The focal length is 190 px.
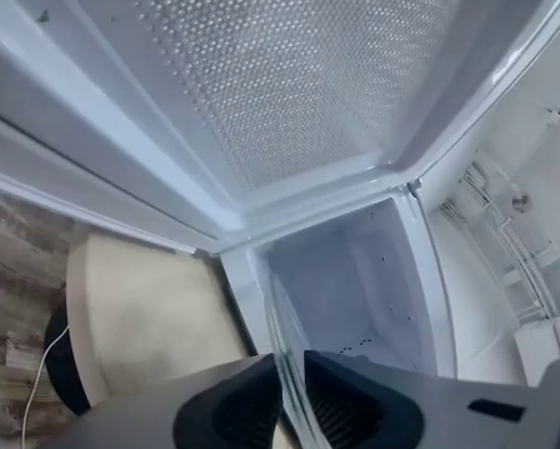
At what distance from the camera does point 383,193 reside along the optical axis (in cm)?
19.0

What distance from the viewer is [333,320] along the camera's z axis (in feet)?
1.322

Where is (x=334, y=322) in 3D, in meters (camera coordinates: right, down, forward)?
(0.131, 0.233, 0.402)

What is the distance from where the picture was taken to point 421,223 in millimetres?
189

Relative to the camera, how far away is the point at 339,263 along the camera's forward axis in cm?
41.4

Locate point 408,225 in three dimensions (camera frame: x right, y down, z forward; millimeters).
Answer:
(146, -3, 191)

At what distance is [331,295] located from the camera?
16.11 inches

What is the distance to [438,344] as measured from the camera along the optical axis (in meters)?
0.152

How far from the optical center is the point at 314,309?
1.351ft

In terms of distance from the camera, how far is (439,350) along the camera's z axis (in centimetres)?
15.1

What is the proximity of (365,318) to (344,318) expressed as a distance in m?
0.053

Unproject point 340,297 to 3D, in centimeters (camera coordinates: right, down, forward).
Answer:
(14.3, 16.8, 40.6)

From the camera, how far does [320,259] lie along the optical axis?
420 millimetres
